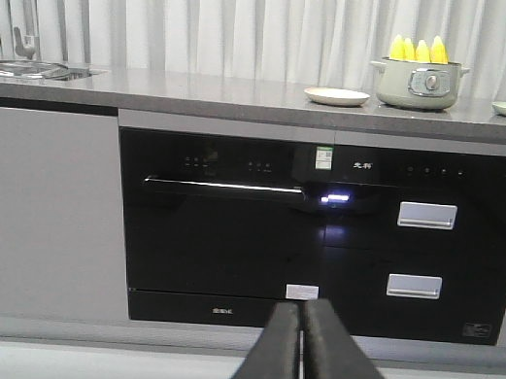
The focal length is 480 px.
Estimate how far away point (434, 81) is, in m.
1.351
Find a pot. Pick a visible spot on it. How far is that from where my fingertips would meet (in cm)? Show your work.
Where the fingertips would meet: at (300, 333), depth ~ 12.0 cm
Pot: at (411, 85), depth ~ 136.8 cm
Ahead = object depth - fingertip depth = 136.8 - 12.0 = 124.8 cm
Right of the fingertips ~ 31.5 cm
Down from the fingertips ~ -39.2 cm
Total distance = sqrt(ahead**2 + right**2 + down**2) = sqrt(124.8**2 + 31.5**2 + (-39.2)**2) = 134.6 cm
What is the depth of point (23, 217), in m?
1.395
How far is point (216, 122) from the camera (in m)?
1.304
